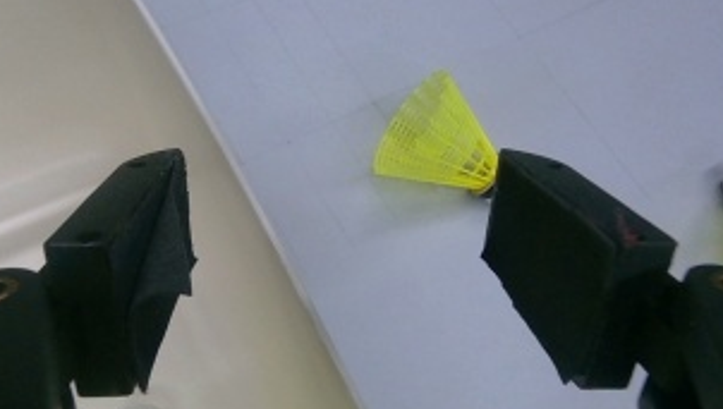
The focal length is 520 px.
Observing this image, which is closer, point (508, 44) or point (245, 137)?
point (245, 137)

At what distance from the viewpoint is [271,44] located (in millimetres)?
321

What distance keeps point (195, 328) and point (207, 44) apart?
0.172 meters

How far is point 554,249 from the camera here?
9.2 centimetres

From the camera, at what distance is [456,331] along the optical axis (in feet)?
0.911

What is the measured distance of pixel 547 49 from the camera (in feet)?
1.206

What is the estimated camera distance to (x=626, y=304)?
0.266ft

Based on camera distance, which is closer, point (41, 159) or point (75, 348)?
point (75, 348)

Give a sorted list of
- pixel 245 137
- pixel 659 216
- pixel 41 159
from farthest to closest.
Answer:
pixel 659 216, pixel 245 137, pixel 41 159

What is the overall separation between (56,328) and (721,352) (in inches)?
3.30

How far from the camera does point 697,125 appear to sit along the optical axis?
36.9 centimetres

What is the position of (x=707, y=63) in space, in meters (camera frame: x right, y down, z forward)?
(0.245, -0.100, 0.394)

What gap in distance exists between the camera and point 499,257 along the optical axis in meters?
0.110

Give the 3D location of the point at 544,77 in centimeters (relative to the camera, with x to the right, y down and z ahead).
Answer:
(12.0, -8.4, 35.7)

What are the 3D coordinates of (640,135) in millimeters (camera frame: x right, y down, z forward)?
(180, -45, 356)

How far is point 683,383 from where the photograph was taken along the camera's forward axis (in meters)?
0.072

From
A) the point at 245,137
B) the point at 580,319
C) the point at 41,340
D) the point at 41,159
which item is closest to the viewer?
the point at 41,340

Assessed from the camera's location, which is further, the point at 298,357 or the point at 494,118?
the point at 494,118

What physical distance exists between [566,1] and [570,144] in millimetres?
120

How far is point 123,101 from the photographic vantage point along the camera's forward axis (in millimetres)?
243

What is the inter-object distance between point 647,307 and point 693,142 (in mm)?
335

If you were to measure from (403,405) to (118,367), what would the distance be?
0.203 meters

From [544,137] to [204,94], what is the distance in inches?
8.29
